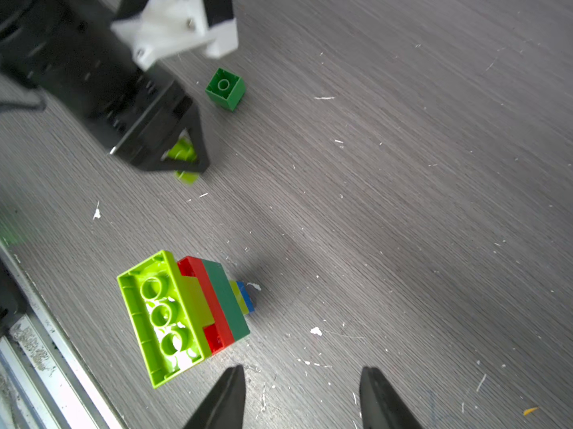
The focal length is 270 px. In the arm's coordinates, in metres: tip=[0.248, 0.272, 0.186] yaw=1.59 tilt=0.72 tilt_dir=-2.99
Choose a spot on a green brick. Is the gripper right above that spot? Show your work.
Green brick: pixel (224, 89)
Where the gripper would land: (329, 331)
Offset right in the picture ~ -0.112 m
Offset up in the picture ~ 0.240 m
Picture right, in the arm's axes = (cos(yaw), sin(yaw)) = (cos(1.59), sin(1.59)) = (-0.019, 1.000)
Picture up, in the arm's axes = (-sin(yaw), cos(yaw)) = (-1.000, -0.019)
Move = offset right * picture right + offset up * picture up = -0.112 * (-0.019, 1.000) + 0.240 * (-1.000, -0.019) = (-0.238, -0.117) m
Target = tip + move = (0.248, 0.272) + (-0.238, -0.117) = (0.010, 0.155) m
Distance to move = sqrt((-0.238)**2 + (-0.117)**2) = 0.265 m
Lined up (within 0.02 m)? 0.265 >= 0.02, so no
